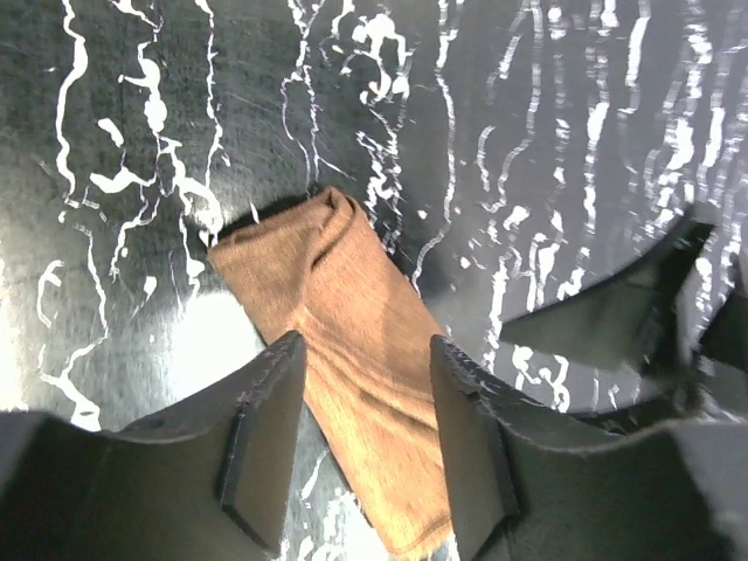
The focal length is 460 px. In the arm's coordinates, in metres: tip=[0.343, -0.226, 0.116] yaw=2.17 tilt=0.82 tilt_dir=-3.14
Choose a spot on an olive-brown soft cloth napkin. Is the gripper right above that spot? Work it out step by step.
Olive-brown soft cloth napkin: at (310, 269)
Spot straight below the gripper: (285, 293)
Gap right in the image ≈ 0.012 m
Gap up in the image ≈ 0.010 m
Image right, in the arm's axes = (cos(yaw), sin(yaw)) = (cos(2.17), sin(2.17)) = (-0.564, 0.826)
Image up, in the arm's axes = (-sin(yaw), cos(yaw)) = (-0.826, -0.564)
Move = gap right × image right + gap up × image up = 0.012 × (-0.564, 0.826) + 0.010 × (-0.826, -0.564) = (-0.015, 0.004) m
Target = tip + move = (0.343, -0.226) + (-0.015, 0.004) = (0.328, -0.222) m
Length of the move = √((-0.015)² + 0.004²) = 0.016 m
Lined up (within 0.02 m)? 0.016 < 0.02, so yes
